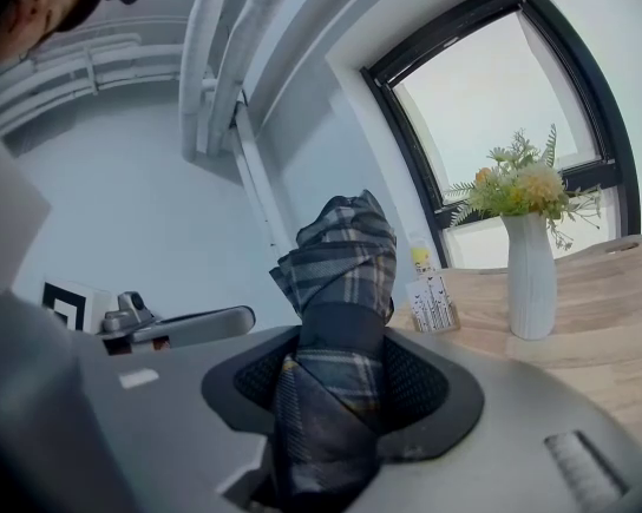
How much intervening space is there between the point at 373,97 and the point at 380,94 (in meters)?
0.038

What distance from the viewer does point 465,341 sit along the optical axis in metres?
0.275

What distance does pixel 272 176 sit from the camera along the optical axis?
119.2cm

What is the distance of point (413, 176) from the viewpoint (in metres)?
0.705

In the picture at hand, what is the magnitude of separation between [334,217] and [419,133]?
916 mm

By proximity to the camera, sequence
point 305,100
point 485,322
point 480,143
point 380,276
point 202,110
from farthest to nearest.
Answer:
point 202,110 → point 305,100 → point 480,143 → point 485,322 → point 380,276

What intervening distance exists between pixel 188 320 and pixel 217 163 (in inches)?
63.96

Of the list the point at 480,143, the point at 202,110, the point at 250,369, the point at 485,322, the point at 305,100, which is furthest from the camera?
the point at 202,110

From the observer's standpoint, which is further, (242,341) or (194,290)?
(194,290)

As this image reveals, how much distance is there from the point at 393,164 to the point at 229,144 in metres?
1.316

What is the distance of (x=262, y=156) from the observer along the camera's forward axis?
4.006 feet

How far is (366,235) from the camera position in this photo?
0.101 m

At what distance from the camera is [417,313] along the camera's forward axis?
36.3 cm

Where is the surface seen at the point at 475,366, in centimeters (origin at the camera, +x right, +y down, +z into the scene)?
(6.0, 4.6, 5.1)

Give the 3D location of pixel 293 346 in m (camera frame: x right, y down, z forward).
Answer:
(-0.016, 0.051, 0.097)

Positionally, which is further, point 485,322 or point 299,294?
point 485,322

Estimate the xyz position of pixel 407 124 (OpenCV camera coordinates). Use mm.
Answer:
(394, -615, 636)

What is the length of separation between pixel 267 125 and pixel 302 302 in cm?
138.7

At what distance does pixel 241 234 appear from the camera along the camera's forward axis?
4.471 ft

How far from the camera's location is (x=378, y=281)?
0.319 ft

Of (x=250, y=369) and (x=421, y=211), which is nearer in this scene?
(x=250, y=369)

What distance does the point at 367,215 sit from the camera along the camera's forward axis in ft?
0.341

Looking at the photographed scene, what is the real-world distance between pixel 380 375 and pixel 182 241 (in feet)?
4.780
